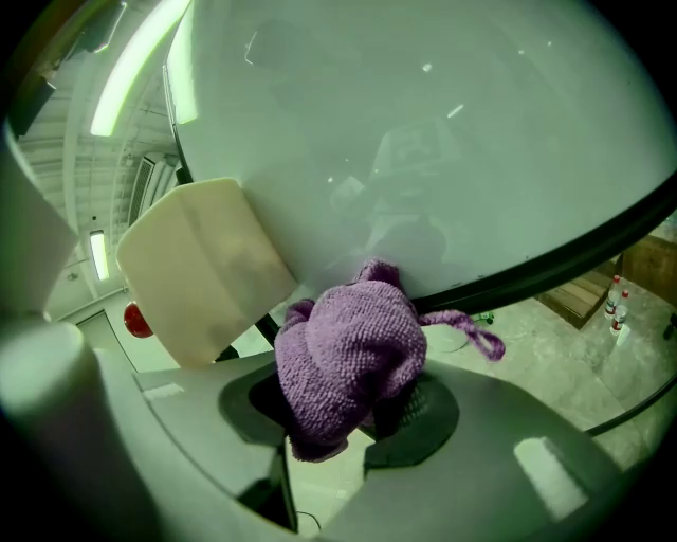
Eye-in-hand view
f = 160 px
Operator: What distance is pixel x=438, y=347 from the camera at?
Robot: 84.1 cm.
